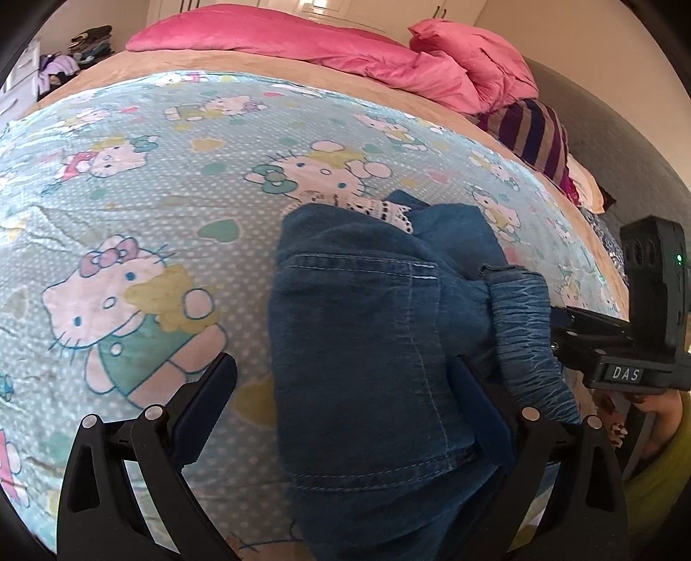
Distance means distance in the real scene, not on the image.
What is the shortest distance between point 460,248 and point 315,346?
12.6 centimetres

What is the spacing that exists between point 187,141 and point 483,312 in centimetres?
27.5

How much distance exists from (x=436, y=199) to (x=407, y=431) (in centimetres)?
22.8

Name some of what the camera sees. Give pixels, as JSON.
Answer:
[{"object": "pink quilted duvet", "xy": [302, 39]}]

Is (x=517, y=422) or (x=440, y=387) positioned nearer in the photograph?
(x=517, y=422)

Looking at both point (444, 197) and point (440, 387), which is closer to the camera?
point (440, 387)

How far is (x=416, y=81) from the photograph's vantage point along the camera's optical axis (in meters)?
0.573

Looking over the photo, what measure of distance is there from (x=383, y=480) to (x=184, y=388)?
0.255ft

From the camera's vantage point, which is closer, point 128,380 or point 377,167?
point 128,380

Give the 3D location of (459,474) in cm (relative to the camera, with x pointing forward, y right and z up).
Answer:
(7.8, 4.6, -7.6)

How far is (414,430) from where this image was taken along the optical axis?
0.277 feet

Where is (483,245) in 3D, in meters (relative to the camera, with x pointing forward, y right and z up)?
(0.182, 0.108, 0.030)

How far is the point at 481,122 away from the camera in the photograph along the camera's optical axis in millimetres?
711

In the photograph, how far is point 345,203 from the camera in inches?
5.62

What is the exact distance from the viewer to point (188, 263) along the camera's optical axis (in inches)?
5.16

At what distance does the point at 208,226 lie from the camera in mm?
149

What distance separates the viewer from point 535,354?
102 mm

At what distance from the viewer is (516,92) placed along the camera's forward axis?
2.238 feet
